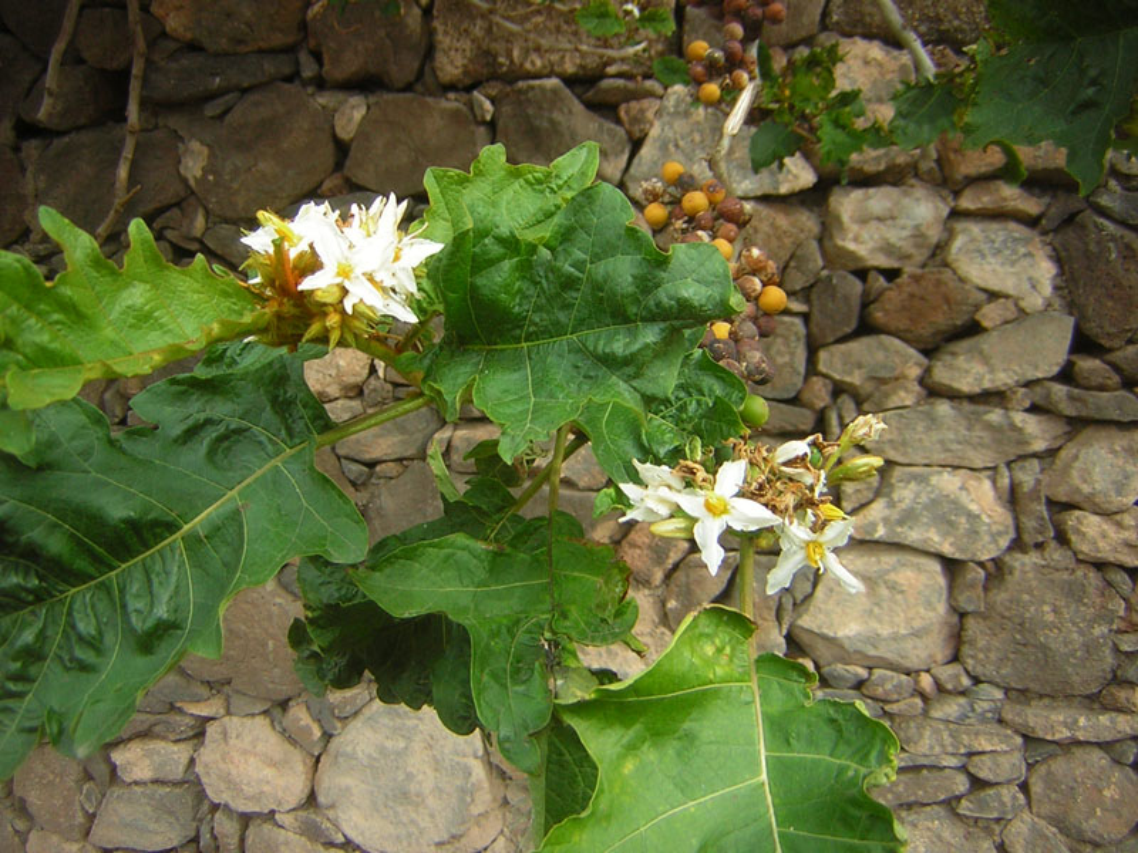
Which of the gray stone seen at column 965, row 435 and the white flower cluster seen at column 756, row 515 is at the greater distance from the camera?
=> gray stone
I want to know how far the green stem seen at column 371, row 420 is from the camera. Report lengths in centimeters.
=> 49.4
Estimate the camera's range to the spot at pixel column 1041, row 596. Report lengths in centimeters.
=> 92.1
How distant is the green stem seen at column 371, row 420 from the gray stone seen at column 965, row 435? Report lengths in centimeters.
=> 65.5
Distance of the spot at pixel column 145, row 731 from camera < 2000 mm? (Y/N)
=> Y
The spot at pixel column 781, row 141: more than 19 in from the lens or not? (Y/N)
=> Y
